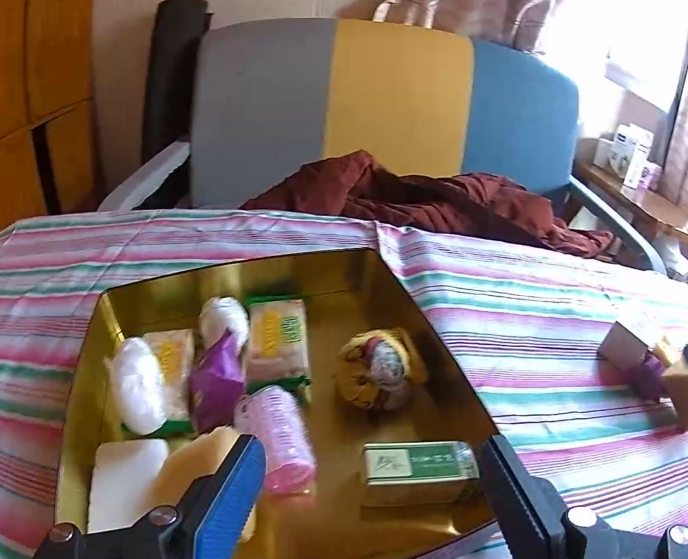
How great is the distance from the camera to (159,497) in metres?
0.169

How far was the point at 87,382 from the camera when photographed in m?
0.237

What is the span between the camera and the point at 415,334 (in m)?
0.303

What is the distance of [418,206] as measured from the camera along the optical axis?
621 millimetres

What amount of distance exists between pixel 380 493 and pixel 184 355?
190mm

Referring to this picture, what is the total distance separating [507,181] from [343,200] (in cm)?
34.7

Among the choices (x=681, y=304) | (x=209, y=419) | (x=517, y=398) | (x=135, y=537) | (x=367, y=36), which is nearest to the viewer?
(x=135, y=537)

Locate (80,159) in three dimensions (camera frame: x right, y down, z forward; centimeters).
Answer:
(-92.5, -46.0, 105.0)

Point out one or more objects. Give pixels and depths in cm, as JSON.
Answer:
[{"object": "yellow sponge", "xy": [196, 465], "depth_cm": 17.4}, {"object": "white sponge", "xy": [122, 481], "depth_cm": 19.0}, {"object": "green box", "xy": [420, 462], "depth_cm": 20.3}, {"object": "gold tray", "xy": [442, 348], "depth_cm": 26.9}, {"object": "cluttered side table", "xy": [653, 205], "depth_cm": 98.5}, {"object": "pink roll", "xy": [279, 432], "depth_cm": 21.7}]

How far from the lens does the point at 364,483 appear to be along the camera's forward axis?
0.197 metres

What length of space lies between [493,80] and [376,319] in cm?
90.7

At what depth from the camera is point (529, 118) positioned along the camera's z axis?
943mm

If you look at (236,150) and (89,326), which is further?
(236,150)

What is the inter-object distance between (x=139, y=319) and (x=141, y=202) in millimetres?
512

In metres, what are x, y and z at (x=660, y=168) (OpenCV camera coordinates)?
(1.345, -0.561, 1.173)

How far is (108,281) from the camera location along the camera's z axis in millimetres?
404

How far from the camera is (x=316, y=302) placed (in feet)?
1.249

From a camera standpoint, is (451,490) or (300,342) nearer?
(451,490)
